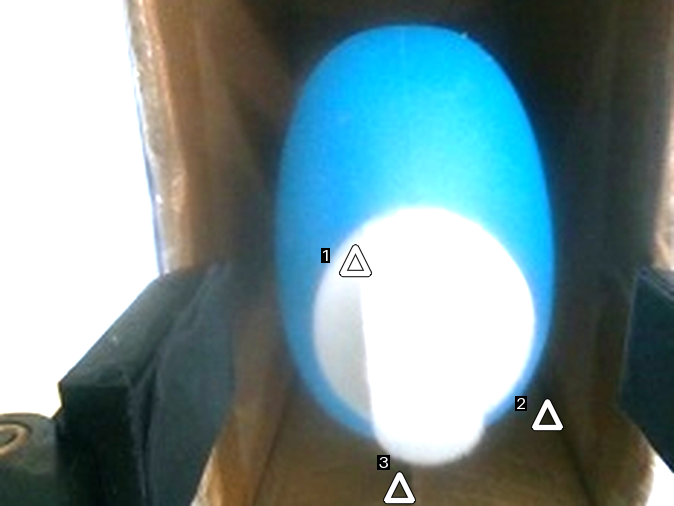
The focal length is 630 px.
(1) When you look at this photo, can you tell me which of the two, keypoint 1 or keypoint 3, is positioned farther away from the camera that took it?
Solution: When keypoint 1 and keypoint 3 are compared by camera distance, the farther is keypoint 3.
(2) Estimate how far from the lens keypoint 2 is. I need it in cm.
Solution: From the look of it, keypoint 2 is 17.0 cm from the camera.
